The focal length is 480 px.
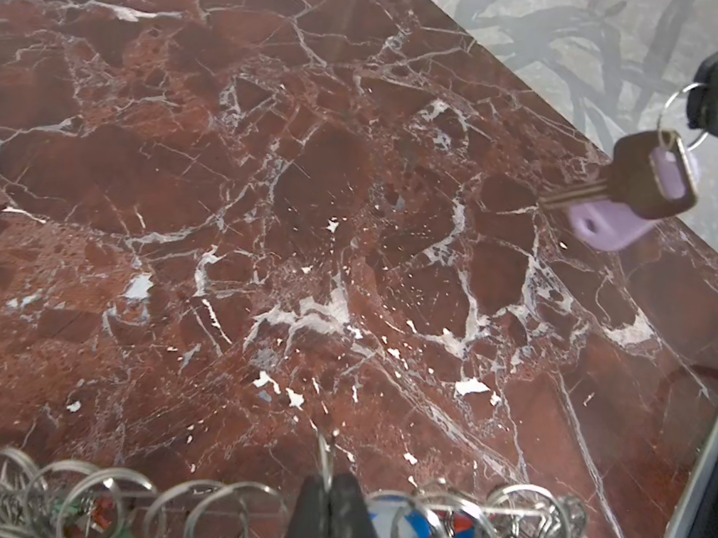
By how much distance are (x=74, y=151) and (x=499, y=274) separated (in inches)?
14.35

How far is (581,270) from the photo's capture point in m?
0.48

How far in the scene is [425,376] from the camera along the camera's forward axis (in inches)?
14.01

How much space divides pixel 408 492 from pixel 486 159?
1.124 ft

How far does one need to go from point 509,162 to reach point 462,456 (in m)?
0.32

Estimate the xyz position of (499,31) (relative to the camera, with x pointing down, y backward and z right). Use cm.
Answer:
(-33.5, -71.0, 20.9)

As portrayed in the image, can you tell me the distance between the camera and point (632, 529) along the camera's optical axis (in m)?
0.35

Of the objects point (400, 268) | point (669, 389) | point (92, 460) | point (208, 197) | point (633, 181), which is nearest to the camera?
point (633, 181)

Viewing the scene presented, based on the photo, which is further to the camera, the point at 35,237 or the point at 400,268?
the point at 400,268

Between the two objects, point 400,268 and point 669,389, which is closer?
point 400,268

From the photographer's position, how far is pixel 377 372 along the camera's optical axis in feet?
1.13

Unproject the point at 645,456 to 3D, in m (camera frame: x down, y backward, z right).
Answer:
(0.131, -0.389, 0.216)

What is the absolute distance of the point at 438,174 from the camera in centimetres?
48.4

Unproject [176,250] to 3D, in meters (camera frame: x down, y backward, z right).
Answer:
(-0.013, -0.336, -0.132)

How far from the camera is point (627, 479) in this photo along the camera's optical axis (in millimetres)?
373

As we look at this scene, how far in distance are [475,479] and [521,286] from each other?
0.567 feet

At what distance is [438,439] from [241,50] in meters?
0.39

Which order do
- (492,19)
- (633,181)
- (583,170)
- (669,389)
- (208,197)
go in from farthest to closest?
(492,19), (583,170), (669,389), (208,197), (633,181)

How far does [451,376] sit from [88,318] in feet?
0.82

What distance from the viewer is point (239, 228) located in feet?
1.20

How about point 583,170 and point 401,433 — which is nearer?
point 401,433

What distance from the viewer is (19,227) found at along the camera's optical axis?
0.996ft

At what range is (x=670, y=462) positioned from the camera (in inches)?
15.57
